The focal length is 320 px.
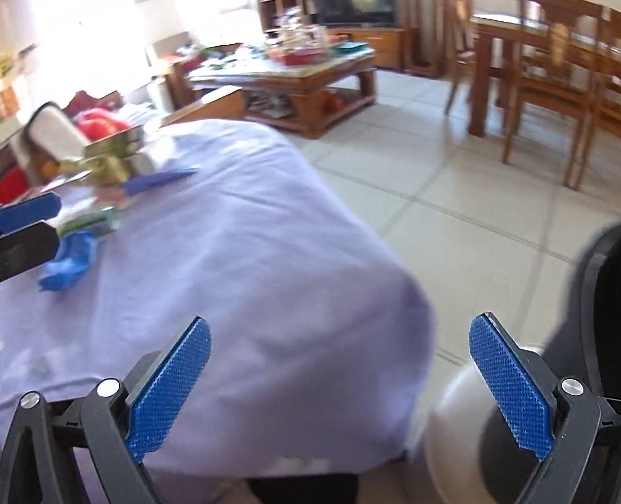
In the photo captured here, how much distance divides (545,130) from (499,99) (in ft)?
1.500

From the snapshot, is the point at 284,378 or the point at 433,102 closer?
the point at 284,378

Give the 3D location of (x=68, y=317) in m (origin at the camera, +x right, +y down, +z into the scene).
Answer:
(-0.213, 0.060, 0.220)

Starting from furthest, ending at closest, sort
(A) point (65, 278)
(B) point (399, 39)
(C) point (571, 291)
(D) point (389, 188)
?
(B) point (399, 39), (D) point (389, 188), (A) point (65, 278), (C) point (571, 291)

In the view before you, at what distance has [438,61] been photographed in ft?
8.537

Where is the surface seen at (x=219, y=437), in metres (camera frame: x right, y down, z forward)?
(-0.055, 0.108, 0.161)

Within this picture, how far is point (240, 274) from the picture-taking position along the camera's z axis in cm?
22.7

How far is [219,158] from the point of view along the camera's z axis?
36.2 cm

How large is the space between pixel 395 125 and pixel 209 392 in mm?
2090

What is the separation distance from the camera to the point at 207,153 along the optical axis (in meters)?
0.382

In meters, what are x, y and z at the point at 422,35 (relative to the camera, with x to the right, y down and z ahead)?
(1.106, -2.214, 2.616)

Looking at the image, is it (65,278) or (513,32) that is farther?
(513,32)

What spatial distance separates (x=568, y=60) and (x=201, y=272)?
5.576 ft

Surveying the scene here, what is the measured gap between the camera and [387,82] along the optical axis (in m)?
2.627

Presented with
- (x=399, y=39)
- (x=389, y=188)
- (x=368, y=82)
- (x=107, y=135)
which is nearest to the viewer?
(x=107, y=135)

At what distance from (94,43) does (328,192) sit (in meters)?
3.679

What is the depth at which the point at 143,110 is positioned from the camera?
2.065m

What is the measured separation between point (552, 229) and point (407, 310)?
1308 mm

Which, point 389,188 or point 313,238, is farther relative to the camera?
point 389,188

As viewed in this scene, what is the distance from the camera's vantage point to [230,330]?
196 mm

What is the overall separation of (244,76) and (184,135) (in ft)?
5.871

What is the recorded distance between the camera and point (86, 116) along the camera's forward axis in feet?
4.511

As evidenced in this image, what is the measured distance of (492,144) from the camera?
5.401 ft
